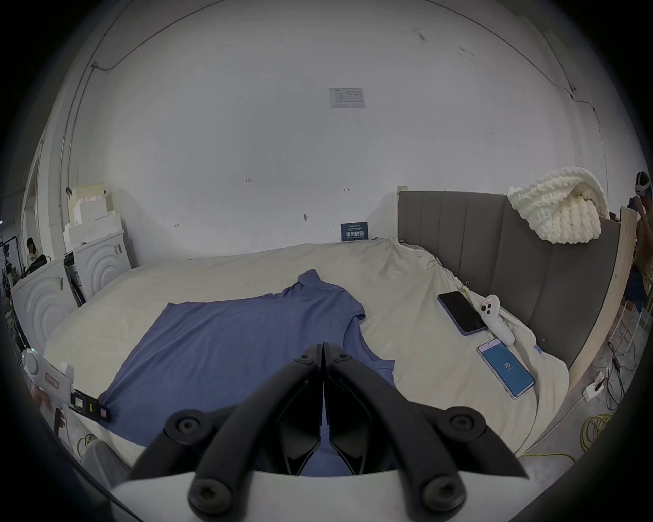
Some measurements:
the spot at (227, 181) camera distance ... 108.4 cm.
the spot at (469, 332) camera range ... 34.5 cm.
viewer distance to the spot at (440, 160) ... 109.6 cm.
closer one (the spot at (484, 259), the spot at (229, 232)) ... The spot at (484, 259).
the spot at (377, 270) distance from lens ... 70.3 cm.
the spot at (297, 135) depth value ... 102.3 cm.
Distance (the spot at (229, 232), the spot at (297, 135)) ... 77.3 cm.
